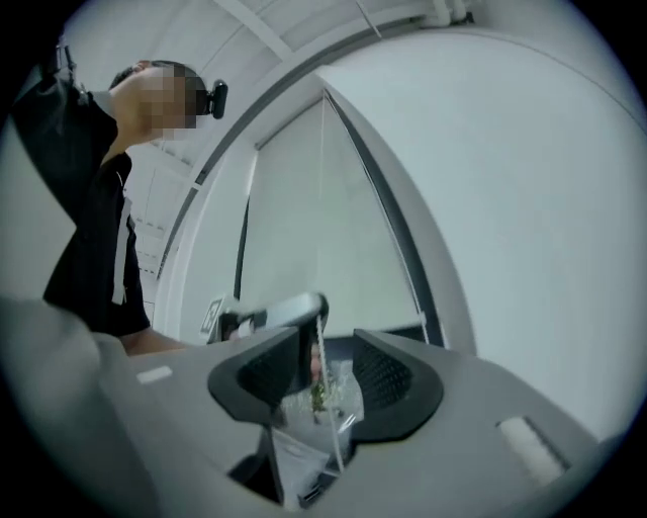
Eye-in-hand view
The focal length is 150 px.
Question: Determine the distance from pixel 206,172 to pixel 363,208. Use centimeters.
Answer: 206.9

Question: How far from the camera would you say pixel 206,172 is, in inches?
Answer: 56.7

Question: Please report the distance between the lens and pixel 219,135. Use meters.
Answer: 1.022

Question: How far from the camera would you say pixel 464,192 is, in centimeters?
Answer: 10.8

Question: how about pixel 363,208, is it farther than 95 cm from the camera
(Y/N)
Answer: N.

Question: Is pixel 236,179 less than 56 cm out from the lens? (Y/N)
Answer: N.

